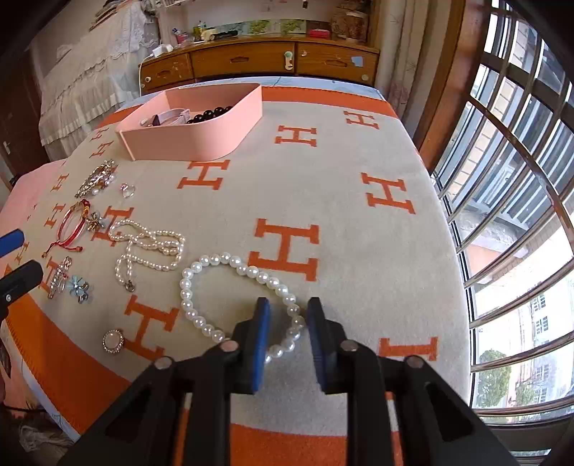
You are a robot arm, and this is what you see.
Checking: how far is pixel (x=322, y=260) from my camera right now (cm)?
14.6 cm or so.
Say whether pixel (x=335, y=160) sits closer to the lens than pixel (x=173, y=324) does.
No.
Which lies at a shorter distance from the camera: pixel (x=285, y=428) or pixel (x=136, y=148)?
Going with pixel (x=285, y=428).
